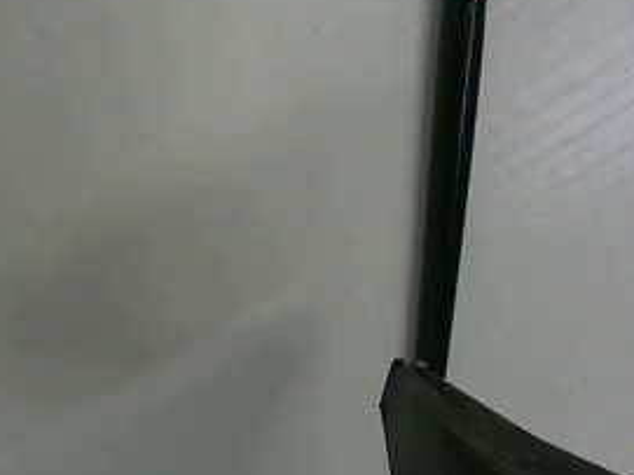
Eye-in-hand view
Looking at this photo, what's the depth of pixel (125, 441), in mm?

Roughly 187 mm.

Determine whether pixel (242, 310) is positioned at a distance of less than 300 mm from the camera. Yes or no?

Yes.

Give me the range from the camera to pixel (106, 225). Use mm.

Pixel (106, 225) sits about 169 mm away.

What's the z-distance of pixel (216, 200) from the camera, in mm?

I'd estimate 170 mm.

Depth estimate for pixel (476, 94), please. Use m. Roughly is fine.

Somewhere near 0.17 m.

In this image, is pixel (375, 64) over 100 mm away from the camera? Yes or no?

Yes.

